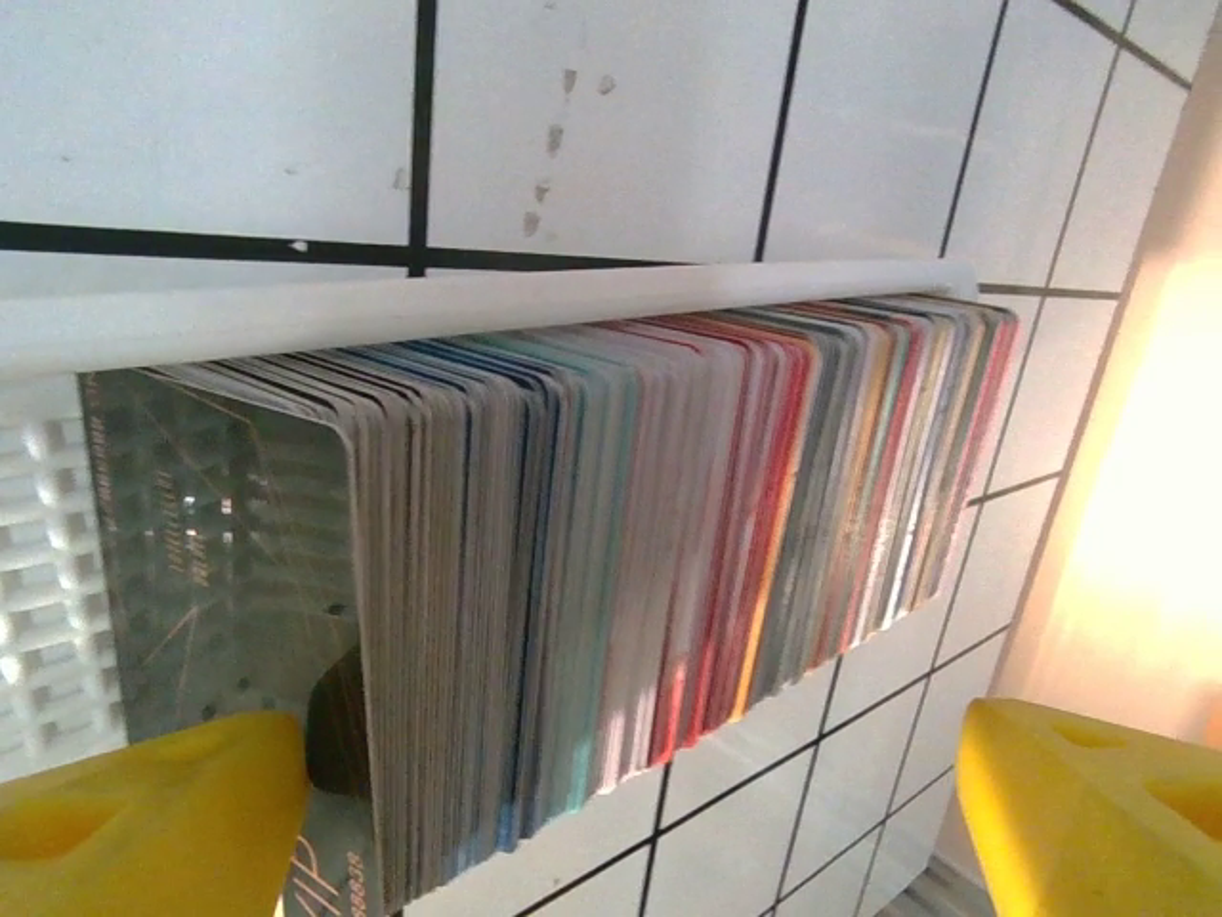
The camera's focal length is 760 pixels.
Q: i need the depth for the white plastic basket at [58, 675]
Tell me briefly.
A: The white plastic basket at [58, 675] is at a depth of 12.3 cm.
